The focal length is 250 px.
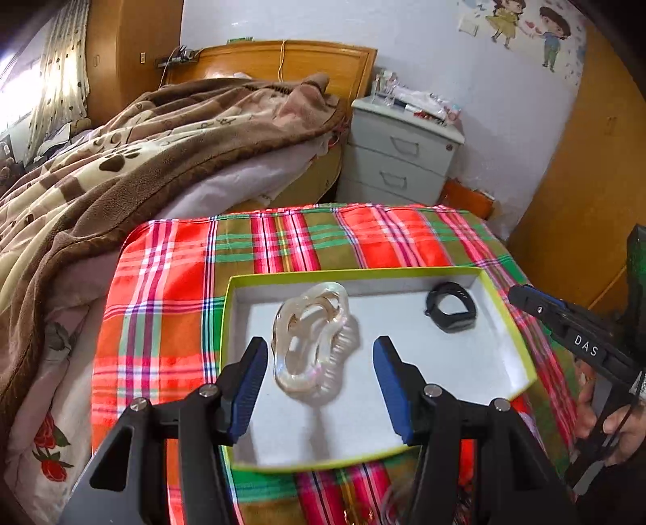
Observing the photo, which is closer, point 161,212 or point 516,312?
point 516,312

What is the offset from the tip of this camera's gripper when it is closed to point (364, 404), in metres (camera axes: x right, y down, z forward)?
(0.036, 0.064, 0.042)

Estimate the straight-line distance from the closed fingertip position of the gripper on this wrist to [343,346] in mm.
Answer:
80

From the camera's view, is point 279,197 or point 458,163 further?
point 458,163

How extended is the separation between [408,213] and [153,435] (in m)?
0.38

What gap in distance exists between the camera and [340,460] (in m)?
0.12

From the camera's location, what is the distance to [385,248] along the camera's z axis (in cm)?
28.3

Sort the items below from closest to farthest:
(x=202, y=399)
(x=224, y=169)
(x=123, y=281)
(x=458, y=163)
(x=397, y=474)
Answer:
(x=202, y=399) < (x=397, y=474) < (x=123, y=281) < (x=224, y=169) < (x=458, y=163)

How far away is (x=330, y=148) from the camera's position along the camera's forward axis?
789 mm

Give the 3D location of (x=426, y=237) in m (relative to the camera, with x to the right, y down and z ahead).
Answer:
(0.148, -0.056, 0.317)

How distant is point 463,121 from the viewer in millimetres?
903

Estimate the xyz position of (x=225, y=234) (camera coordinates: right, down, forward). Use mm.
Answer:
(-108, -50, 268)

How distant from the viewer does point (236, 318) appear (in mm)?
202

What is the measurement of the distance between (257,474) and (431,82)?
56.45 inches

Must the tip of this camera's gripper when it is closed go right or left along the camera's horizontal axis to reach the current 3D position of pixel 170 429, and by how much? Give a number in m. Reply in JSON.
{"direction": "left", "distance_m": 0.051}

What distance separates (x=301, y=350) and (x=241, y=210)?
393mm

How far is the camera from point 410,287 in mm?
247

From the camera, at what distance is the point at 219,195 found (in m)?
0.42

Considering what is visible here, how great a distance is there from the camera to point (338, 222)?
31.0 centimetres

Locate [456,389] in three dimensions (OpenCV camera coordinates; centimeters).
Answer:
(12.5, 10.2, 18.5)

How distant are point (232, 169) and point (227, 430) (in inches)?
18.91

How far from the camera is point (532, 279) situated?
870mm

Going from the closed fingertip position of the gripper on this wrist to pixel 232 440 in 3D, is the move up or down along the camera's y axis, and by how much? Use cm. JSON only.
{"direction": "down", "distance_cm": 1.7}

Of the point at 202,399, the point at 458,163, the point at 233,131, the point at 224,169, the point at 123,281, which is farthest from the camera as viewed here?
the point at 458,163

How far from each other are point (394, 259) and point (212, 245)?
0.21 meters

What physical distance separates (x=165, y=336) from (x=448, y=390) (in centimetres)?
25.6

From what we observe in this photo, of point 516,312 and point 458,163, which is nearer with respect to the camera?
point 516,312
